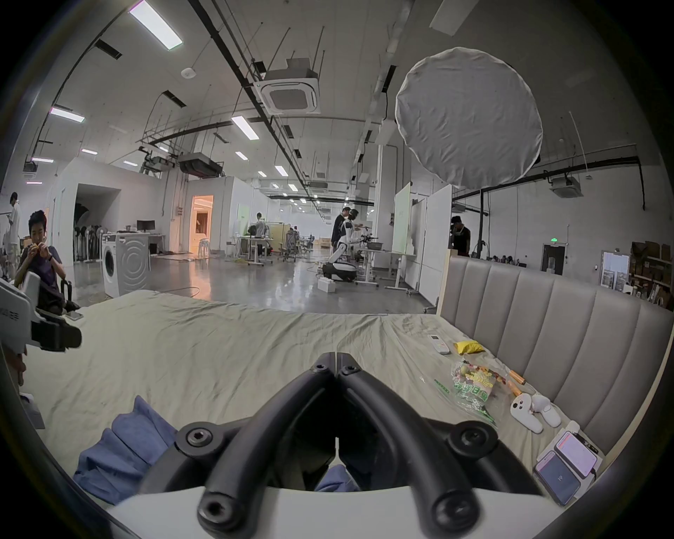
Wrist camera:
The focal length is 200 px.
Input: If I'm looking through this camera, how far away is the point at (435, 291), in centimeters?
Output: The point at (435, 291) sits about 266.6 cm away.
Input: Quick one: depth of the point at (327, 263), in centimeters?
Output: Roughly 412.0 cm from the viewpoint.
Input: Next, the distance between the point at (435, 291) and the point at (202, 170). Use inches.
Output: Looks like 305.0 in.
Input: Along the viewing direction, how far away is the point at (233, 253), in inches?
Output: It's roughly 250.5 in from the lens.
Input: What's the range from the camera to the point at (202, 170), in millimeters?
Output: Roughly 5382 mm.
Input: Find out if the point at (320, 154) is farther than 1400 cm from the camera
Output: Nope
